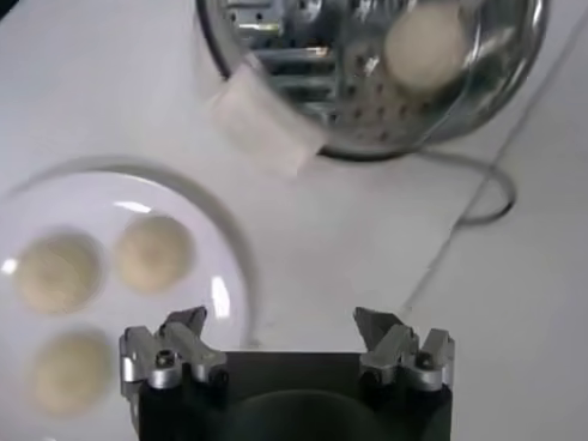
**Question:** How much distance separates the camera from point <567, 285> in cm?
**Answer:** 59.0

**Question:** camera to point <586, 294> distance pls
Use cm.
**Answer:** 60.1

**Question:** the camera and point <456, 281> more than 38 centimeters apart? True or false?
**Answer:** true

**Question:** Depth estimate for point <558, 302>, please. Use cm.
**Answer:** 58.4

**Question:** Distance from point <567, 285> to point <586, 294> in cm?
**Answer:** 3.7

